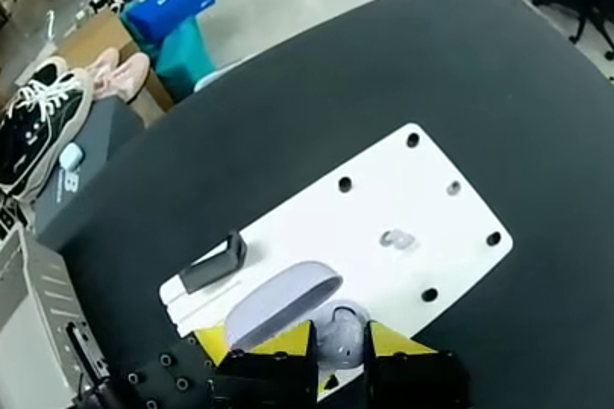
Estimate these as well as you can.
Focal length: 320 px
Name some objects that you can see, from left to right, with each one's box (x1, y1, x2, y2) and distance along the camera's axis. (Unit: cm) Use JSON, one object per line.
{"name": "cardboard box", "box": [56, 11, 174, 126], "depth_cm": 74.0}
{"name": "pink shoe", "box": [83, 47, 120, 98], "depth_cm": 62.8}
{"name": "pink shoe", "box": [96, 53, 150, 101], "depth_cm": 60.1}
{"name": "teal bag", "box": [155, 18, 215, 100], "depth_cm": 93.1}
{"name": "white plastic board", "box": [159, 124, 512, 336], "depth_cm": 24.3}

